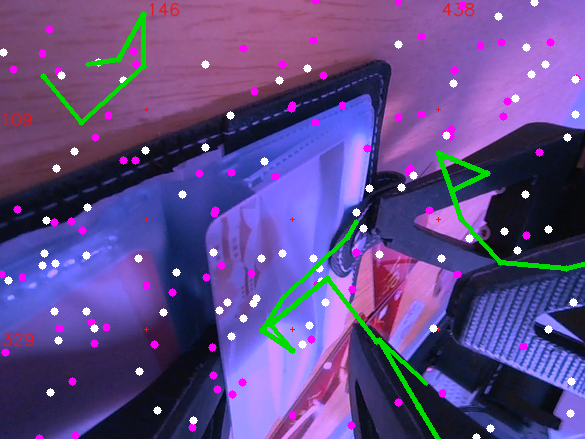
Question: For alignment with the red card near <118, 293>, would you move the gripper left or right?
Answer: left

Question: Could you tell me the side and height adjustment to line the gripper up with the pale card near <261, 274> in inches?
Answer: 0 inches to the left; 1 inch up

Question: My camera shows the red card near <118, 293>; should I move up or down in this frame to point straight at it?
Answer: up

